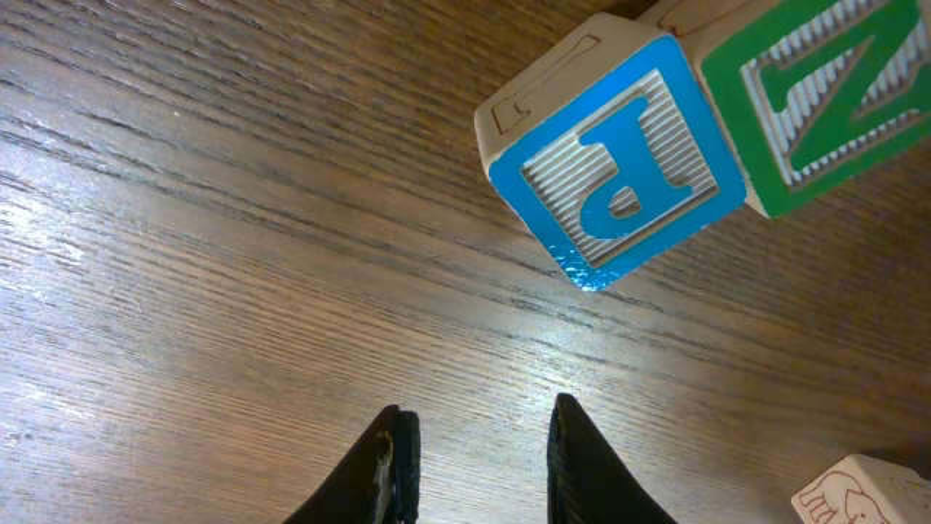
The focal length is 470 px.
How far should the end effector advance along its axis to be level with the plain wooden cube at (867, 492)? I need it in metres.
The along-axis distance from the fingertips to the plain wooden cube at (867, 492) works out to 0.029 m.
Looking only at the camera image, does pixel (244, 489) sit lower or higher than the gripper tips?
Pixel (244, 489) is lower in the camera image.
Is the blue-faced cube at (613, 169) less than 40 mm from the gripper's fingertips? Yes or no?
no
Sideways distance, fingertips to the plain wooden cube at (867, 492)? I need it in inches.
The lateral move that lines the hand up with the plain wooden cube at (867, 492) is 5.0 in right.
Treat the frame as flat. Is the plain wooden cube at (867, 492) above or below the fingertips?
In the frame, the plain wooden cube at (867, 492) is below the fingertips.
